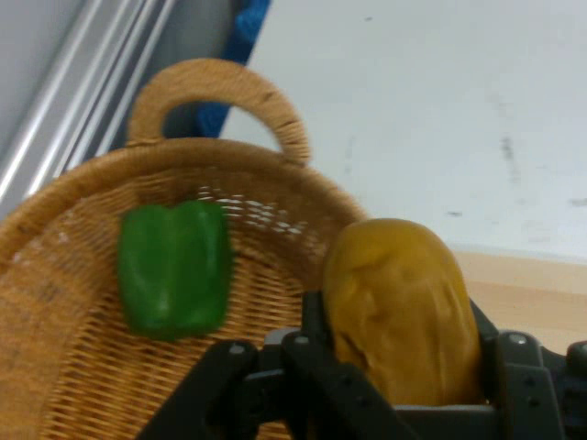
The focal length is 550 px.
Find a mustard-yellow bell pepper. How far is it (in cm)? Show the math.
Location: (404, 311)
Edge pixels: (329, 325), (469, 305)
Size in pixels = sqrt((469 - 329)^2 + (325 - 305)^2) = 141 px
Real size ≈ 3.7 cm
Depth = focal length * real size / size in pixels = 550 * 3.7 / 141 = 14.4 cm
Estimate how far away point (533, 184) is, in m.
0.381
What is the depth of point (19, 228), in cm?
31.9
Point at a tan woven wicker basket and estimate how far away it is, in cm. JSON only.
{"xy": [55, 368], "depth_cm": 34.7}
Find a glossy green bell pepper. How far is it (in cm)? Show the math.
Location: (171, 266)
Edge pixels: (168, 206), (183, 337)
Size in pixels = sqrt((183 - 168)^2 + (337 - 206)^2) = 132 px
Real size ≈ 7.4 cm
Depth = focal length * real size / size in pixels = 550 * 7.4 / 132 = 30.8 cm
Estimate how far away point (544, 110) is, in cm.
40.2
